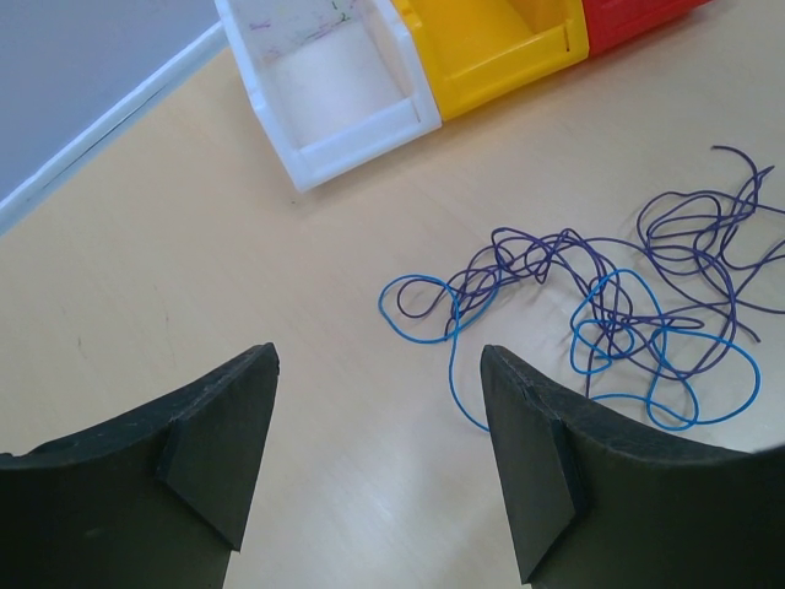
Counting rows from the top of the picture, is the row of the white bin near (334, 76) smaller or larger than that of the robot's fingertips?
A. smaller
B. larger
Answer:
A
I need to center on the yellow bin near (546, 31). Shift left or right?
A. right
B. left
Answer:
A
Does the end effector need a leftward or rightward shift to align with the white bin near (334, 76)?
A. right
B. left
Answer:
B
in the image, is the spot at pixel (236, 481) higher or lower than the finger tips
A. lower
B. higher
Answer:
A
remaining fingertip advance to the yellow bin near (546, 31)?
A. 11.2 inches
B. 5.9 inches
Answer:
A
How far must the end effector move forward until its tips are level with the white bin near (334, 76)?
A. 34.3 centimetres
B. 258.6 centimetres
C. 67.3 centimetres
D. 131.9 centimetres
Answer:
A
